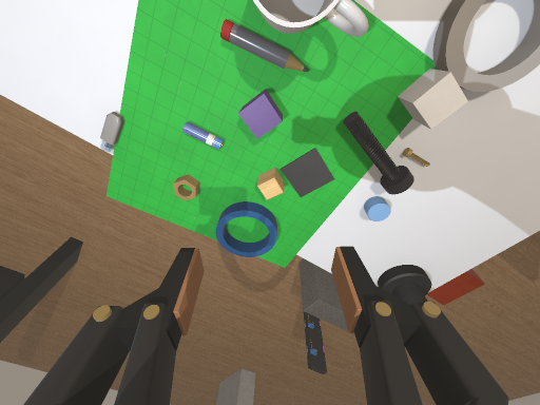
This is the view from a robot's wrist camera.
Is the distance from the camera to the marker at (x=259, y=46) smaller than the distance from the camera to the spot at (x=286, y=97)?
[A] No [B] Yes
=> [B] Yes
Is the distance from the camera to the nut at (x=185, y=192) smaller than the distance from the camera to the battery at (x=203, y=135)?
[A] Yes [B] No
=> [B] No
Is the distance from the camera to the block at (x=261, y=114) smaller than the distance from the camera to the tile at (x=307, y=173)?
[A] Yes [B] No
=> [A] Yes
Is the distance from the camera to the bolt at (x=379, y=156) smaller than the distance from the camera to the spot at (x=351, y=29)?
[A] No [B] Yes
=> [A] No
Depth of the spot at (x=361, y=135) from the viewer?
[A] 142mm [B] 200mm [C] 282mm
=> [C] 282mm
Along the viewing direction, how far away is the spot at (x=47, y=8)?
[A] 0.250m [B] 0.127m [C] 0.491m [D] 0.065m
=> [A] 0.250m
